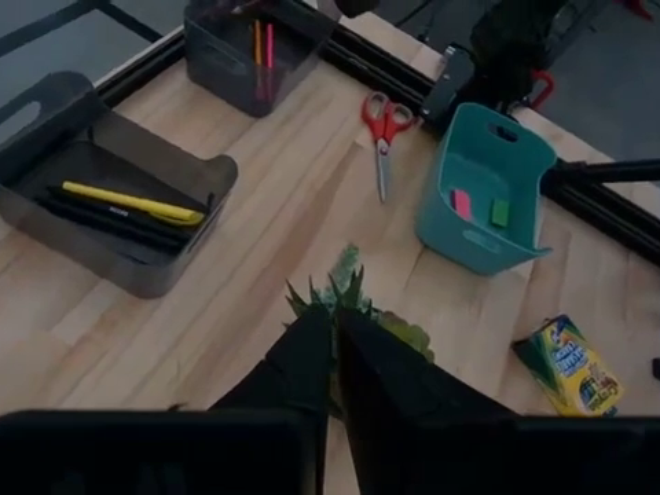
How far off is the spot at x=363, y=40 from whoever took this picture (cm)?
It's 69.8 centimeters away.
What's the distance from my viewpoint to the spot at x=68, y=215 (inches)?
Around 15.9 inches.
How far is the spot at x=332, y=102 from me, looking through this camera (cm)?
Depth: 61.9 centimeters.
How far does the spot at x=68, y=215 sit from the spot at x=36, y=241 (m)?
~0.037 meters
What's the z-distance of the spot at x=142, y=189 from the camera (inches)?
It's roughly 17.6 inches from the lens.
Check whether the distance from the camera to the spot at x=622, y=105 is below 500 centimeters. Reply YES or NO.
YES
